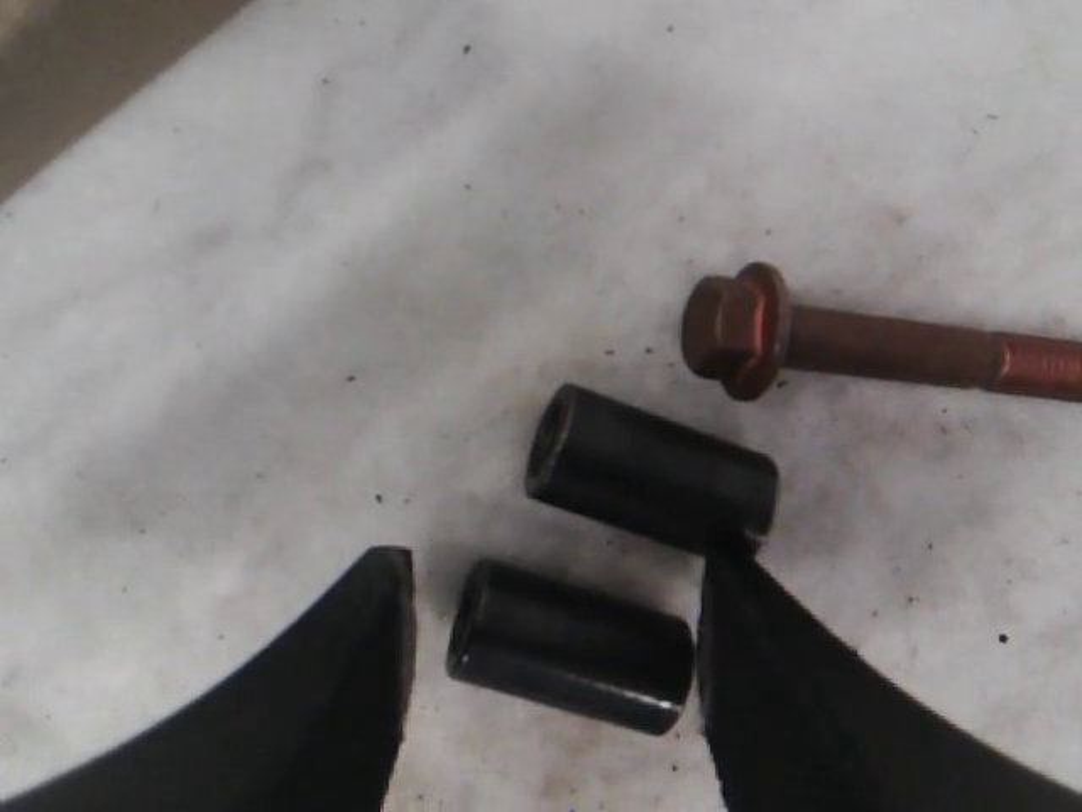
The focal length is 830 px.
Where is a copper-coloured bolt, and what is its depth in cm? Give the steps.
Location: (881, 342)
Opposite edges: (682, 331), (1006, 332)
Apparent span = sqrt((1006 - 682)^2 + (332 - 331)^2) = 324 px
Physical span: about 5.1 cm
Depth = focal length * physical span / apparent span = 830 * 5.1 / 324 = 13.1 cm
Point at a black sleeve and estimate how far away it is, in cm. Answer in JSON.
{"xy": [573, 647], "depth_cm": 11.8}
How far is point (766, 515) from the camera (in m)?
0.120
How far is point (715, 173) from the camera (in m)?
0.126
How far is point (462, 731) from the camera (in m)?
0.135
